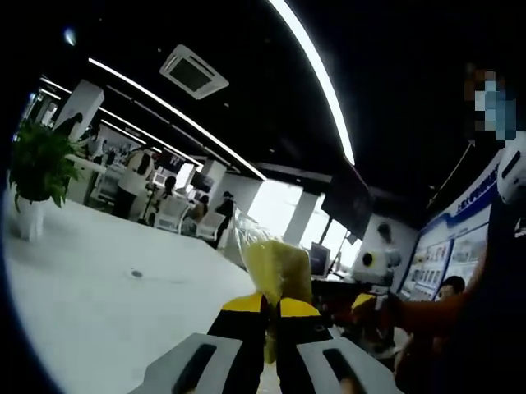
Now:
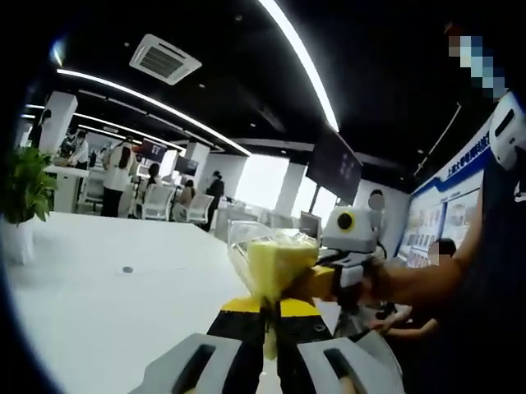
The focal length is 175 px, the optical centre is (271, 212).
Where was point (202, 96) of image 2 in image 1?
[225, 115]
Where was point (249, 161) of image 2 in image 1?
[263, 185]
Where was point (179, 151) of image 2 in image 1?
[196, 166]
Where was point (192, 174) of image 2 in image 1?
[206, 191]
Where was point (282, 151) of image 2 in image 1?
[297, 179]
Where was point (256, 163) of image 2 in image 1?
[269, 189]
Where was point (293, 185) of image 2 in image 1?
[305, 214]
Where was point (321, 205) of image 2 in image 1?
[332, 238]
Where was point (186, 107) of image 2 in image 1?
[209, 123]
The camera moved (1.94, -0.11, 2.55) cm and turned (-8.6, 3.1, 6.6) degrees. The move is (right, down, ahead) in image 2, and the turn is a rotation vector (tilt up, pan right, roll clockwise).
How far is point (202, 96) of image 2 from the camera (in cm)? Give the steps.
Match in image 1: (225, 115)
Lens distortion: too large to triangulate
Depth by eye ≈ 264.6 cm
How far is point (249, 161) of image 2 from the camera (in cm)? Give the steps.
Match in image 1: (263, 185)
Lens distortion: small
With the camera's turn undone = (263, 185) rotated by (8.6, -3.1, -6.6) degrees = (248, 159)
Parallax in y = 159 - 161 = -2 px, too small to triangulate
Depth by eye ≈ 520.3 cm
